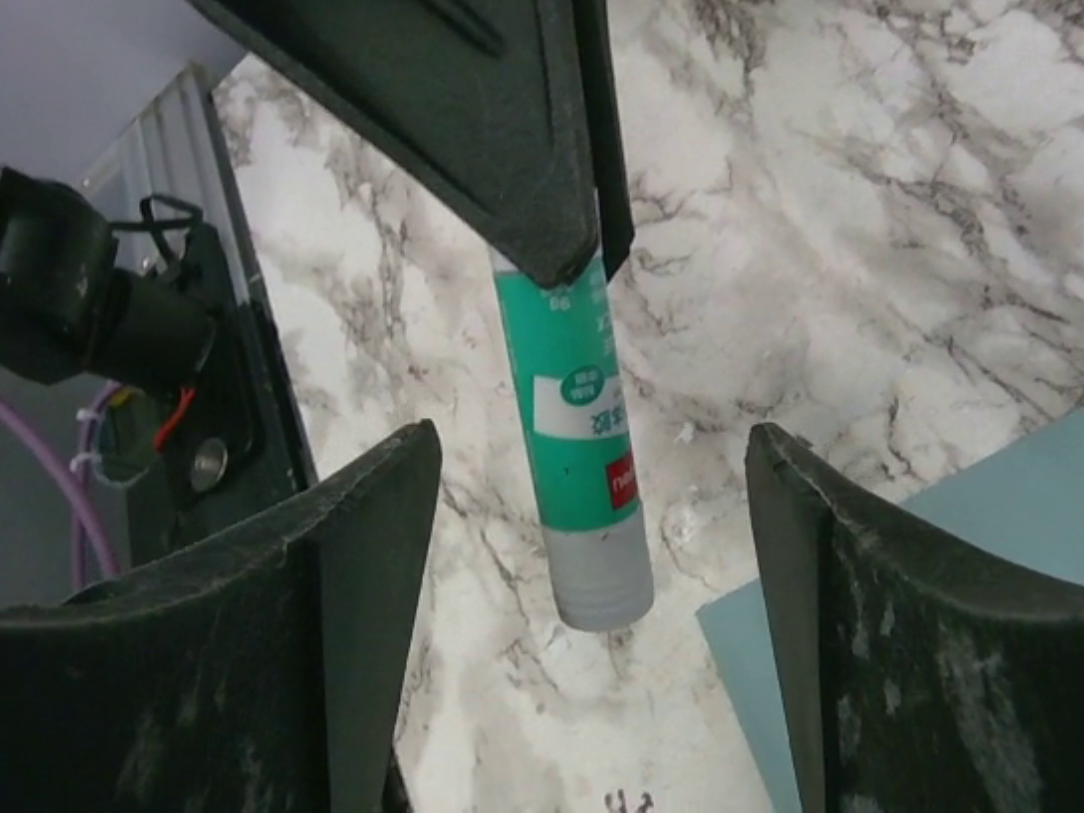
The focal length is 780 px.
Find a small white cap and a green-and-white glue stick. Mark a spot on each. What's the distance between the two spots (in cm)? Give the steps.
Small white cap: at (602, 572), depth ≈ 14.2 cm
Green-and-white glue stick: at (562, 349), depth ≈ 13.0 cm
Gap across the image ≈ 4.1 cm
Depth gap = 14.2 − 13.0 = 1.2 cm
Straight-line distance = √(gap across the image² + depth gap²) = √(4.1² + 1.2²) = 4.3 cm
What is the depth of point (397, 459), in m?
0.124
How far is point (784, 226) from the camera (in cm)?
31.9
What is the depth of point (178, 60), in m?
0.635
